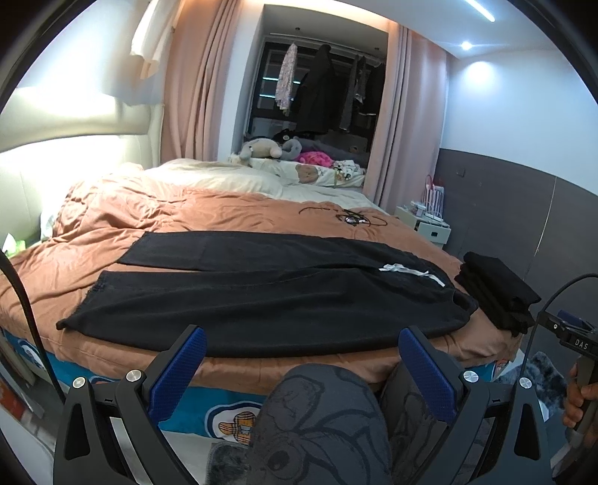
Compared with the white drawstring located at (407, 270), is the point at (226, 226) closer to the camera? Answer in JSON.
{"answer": false}
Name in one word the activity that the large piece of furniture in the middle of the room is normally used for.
Sleeping
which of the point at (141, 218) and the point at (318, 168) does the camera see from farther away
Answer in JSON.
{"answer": "point at (318, 168)"}
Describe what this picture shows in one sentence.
A pair of black trousers lies spread out on a bed in a bedroom, with two gripper jaws in the foreground and clothes hanging by the window.
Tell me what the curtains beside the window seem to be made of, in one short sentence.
The curtains seem to be made of fabric.
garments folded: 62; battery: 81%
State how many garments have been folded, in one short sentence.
62 garments have been folded.
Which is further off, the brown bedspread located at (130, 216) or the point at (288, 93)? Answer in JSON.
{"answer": "point at (288, 93)"}
